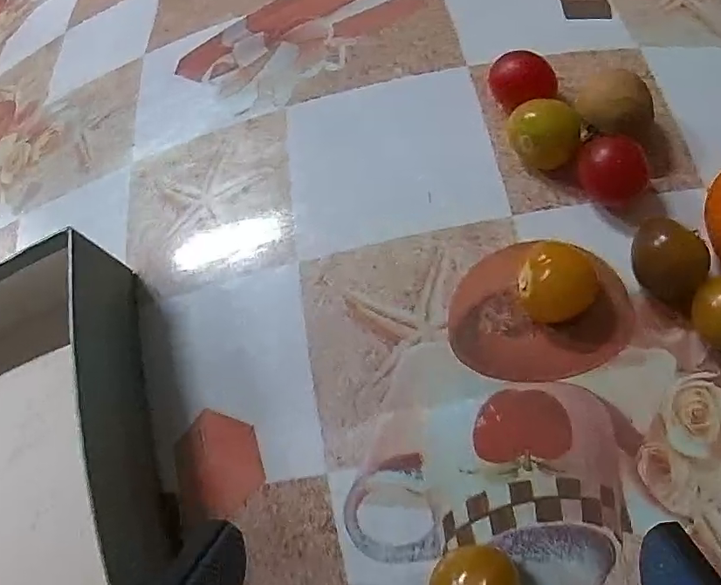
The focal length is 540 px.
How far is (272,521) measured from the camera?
14.1 centimetres

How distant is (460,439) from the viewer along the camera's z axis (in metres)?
0.139

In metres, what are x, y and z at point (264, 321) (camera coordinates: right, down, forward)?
(-0.029, 0.008, 0.160)

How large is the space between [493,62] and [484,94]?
16mm

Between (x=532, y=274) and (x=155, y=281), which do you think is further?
(x=155, y=281)

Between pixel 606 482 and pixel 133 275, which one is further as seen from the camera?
pixel 133 275

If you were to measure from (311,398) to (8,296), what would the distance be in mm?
119

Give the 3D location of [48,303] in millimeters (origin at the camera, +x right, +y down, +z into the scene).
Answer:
(-114, 0, 173)

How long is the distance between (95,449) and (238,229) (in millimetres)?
81

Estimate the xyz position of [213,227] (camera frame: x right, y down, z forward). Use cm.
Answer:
(-4.9, -2.2, 17.4)

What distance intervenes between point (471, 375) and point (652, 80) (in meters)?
0.128

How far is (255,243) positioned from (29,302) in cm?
8.9

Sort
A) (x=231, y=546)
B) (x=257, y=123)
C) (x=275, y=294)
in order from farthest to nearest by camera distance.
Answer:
(x=257, y=123)
(x=275, y=294)
(x=231, y=546)

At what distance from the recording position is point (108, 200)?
18.7 centimetres

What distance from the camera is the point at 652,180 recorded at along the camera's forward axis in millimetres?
152

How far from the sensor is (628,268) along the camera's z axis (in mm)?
145

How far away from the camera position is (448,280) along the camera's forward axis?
15.3cm

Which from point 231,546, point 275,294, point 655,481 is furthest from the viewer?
point 275,294

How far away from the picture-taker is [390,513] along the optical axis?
13.6 cm

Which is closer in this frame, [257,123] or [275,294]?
[275,294]

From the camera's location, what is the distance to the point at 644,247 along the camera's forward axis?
0.432 feet

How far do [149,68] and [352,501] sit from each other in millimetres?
191

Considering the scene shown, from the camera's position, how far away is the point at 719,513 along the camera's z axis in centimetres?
11.8
